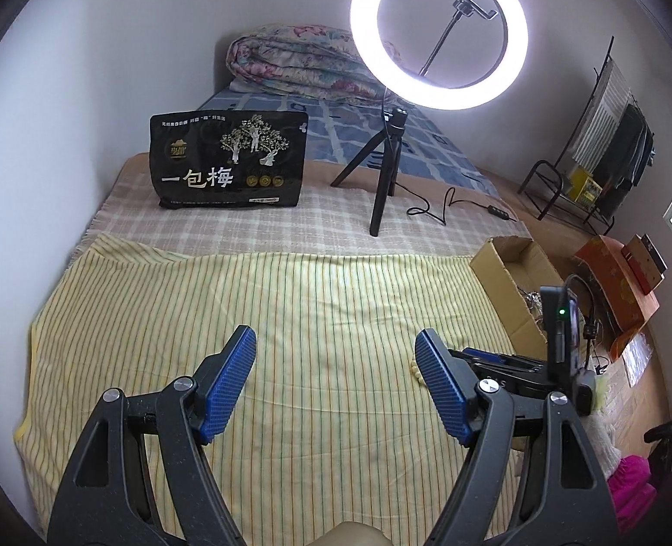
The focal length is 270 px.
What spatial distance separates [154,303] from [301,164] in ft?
0.916

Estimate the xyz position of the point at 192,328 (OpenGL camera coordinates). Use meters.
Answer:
(-0.153, -0.060, -0.253)

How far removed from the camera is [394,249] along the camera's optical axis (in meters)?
0.404

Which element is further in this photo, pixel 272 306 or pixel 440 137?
pixel 440 137

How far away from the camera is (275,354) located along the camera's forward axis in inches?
10.38

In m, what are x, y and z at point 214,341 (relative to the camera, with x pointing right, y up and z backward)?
(-0.126, -0.073, -0.253)

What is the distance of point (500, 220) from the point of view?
0.574m

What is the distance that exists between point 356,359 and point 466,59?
178.2cm

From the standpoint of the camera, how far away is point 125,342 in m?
0.215

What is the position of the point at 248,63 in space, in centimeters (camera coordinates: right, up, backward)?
(-32.8, 77.9, -73.1)

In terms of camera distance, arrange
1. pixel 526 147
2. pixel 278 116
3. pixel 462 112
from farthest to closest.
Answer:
1. pixel 526 147
2. pixel 462 112
3. pixel 278 116

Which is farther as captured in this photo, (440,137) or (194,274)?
(440,137)

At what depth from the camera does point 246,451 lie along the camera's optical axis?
0.639 ft

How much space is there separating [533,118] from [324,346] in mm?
2236

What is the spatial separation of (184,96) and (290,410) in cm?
83.9

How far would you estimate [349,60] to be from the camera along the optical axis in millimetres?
792

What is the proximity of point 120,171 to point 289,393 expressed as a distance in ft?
1.640

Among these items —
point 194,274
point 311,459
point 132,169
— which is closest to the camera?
point 311,459

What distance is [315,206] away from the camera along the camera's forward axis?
0.432 metres

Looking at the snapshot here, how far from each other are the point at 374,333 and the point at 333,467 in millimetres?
161

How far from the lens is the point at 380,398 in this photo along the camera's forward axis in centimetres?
25.7

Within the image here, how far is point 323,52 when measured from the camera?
75.3 centimetres

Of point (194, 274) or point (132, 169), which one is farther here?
point (132, 169)
